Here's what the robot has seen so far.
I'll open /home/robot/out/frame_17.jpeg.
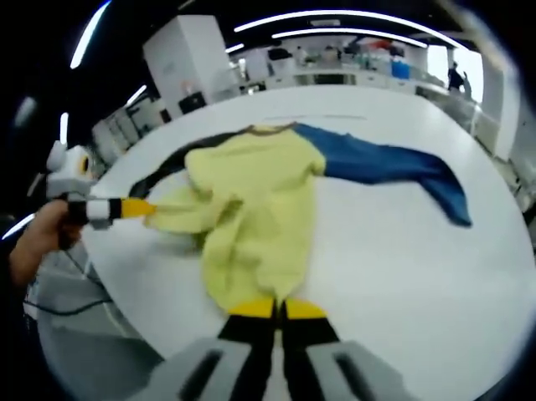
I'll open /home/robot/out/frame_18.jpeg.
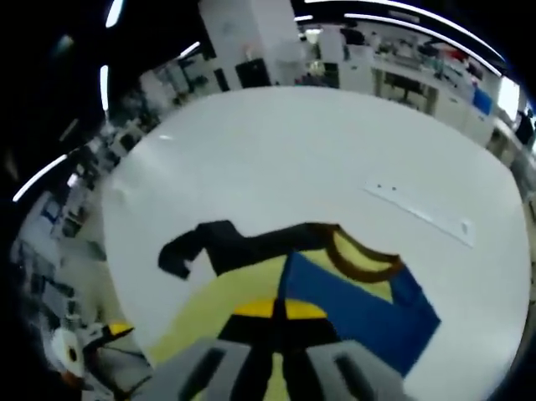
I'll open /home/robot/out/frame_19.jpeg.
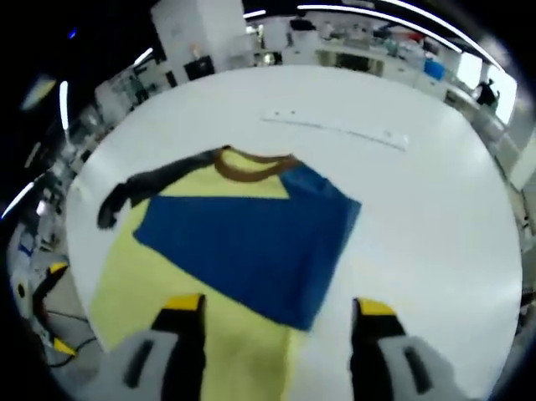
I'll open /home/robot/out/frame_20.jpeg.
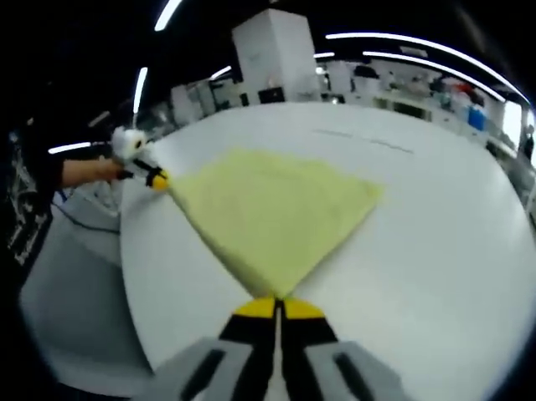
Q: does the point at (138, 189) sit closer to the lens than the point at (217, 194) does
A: No
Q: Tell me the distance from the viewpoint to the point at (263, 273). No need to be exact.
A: Roughly 154 mm
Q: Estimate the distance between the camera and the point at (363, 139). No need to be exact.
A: Roughly 378 mm
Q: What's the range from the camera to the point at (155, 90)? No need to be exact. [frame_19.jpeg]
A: Roughly 3311 mm
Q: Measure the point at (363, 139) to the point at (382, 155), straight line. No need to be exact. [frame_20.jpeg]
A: Roughly 102 mm
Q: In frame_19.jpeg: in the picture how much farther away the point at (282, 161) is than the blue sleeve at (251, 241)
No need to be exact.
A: Roughly 53 mm
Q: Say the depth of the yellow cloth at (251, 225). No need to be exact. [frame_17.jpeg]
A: Roughly 187 mm
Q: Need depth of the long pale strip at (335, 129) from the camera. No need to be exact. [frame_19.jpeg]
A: Roughly 287 mm
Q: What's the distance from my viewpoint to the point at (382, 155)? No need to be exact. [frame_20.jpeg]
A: Roughly 303 mm
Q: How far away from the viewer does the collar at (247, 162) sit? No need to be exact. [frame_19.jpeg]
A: Roughly 254 mm
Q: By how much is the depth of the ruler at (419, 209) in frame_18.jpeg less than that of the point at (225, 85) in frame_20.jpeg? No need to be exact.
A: 4305 mm
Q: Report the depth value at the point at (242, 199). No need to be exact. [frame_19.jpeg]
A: Roughly 224 mm
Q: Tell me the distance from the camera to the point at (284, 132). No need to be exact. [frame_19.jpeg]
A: Roughly 299 mm
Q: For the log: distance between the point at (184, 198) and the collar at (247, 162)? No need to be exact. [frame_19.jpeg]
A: Roughly 112 mm
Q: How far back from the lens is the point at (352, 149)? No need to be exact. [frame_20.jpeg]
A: Roughly 340 mm
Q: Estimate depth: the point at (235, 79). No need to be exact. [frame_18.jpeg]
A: Roughly 2087 mm
